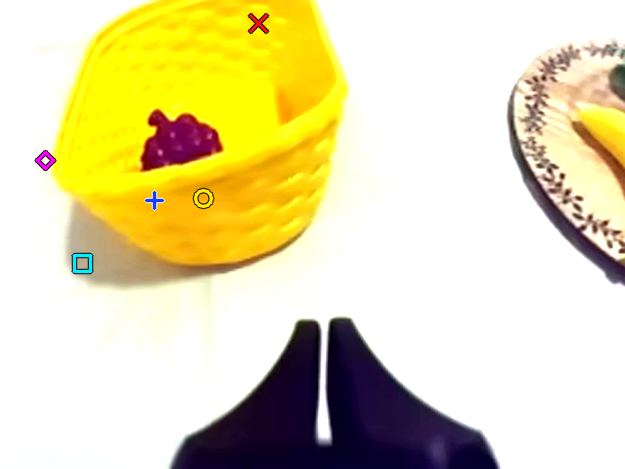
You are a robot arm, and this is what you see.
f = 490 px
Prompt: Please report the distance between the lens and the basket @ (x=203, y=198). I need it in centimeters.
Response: 26.3 cm

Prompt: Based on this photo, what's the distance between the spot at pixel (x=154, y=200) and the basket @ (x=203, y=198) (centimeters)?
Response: 2.8 cm

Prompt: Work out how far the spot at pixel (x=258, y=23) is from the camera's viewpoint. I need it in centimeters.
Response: 40.6 cm

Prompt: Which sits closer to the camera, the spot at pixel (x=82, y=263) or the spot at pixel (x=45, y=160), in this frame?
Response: the spot at pixel (x=82, y=263)

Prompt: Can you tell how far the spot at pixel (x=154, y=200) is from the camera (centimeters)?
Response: 25.7 cm

